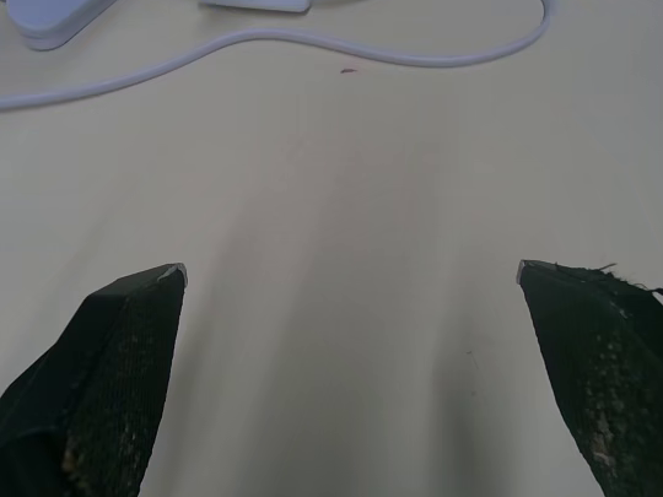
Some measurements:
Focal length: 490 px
Of the surface at (x=662, y=342) and the surface at (x=203, y=44), the one nearer the lens is the surface at (x=662, y=342).
The vector from the surface at (x=662, y=342) to the surface at (x=141, y=68) has a length of 22.4 centimetres.
Between the surface at (x=1, y=20) and the surface at (x=97, y=438), the nearer to the camera turns out to be the surface at (x=97, y=438).
